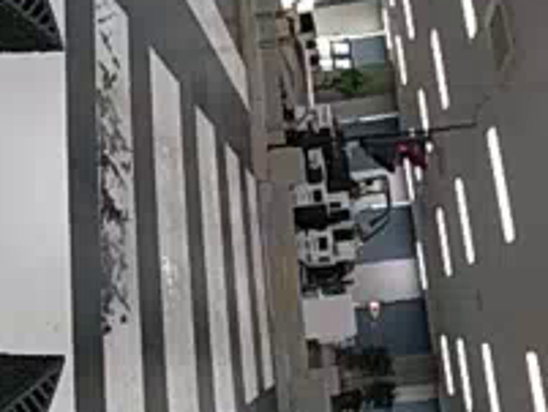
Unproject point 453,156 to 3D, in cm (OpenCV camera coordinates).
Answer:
(268.0, -73.4, 882.1)

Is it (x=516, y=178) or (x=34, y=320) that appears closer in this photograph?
(x=34, y=320)

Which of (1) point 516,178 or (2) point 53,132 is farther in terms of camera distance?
(1) point 516,178

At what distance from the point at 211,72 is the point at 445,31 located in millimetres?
4426

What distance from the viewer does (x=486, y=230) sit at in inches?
287.40

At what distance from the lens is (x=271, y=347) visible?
6322 millimetres

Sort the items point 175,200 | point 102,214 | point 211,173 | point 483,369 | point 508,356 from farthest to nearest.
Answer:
point 483,369 > point 508,356 > point 211,173 > point 175,200 > point 102,214

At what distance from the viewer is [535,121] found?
199.30 inches

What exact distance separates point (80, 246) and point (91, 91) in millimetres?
714

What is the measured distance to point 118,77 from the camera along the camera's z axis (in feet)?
9.56

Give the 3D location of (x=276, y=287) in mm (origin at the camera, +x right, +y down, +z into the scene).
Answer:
(31, 978, 7110)

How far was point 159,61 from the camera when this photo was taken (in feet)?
11.82

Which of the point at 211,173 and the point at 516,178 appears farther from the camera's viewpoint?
the point at 516,178

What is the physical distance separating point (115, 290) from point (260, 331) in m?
3.42

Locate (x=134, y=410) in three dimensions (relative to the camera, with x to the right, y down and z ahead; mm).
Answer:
(-613, 902, 2613)

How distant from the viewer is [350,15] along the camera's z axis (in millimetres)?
12204

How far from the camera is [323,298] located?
28.910ft

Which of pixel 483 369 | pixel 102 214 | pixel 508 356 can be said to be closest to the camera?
pixel 102 214

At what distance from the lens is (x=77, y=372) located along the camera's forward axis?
2148 mm

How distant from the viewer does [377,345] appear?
1372.5 centimetres

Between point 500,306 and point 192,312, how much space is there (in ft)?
15.73

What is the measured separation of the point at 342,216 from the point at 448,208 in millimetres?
1765

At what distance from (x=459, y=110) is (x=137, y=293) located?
6180 millimetres
